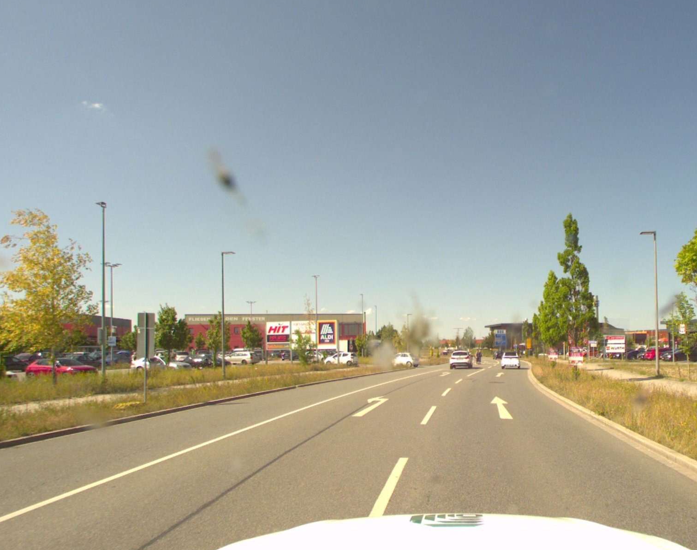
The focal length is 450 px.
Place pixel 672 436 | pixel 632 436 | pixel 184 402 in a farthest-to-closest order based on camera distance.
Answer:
1. pixel 184 402
2. pixel 632 436
3. pixel 672 436

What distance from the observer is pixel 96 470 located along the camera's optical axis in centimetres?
647

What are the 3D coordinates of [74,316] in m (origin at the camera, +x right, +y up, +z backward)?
(-10.63, -1.86, -20.55)

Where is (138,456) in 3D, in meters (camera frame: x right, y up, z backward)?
(-3.14, -2.79, -7.33)

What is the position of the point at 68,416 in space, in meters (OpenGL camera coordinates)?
(-6.51, -3.46, -11.95)

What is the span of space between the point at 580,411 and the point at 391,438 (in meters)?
5.52

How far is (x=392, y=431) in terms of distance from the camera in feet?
26.3

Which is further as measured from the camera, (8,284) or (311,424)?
(8,284)

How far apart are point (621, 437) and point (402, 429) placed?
3.96 meters

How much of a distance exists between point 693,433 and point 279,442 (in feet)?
21.1

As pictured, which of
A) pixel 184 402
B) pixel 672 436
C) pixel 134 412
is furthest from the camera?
pixel 184 402

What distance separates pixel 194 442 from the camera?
8.22m

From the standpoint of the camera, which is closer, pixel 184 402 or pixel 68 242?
pixel 184 402

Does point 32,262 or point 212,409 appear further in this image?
point 32,262

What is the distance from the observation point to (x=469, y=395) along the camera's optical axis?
14.1m

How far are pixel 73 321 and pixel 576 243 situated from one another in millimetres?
20986

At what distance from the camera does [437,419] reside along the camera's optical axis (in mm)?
9361

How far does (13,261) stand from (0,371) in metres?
7.60

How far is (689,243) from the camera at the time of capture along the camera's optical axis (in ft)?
22.2

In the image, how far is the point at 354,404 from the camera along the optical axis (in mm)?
12428

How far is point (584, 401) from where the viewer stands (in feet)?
35.1

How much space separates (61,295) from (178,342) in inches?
526

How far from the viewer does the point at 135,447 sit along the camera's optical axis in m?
8.05
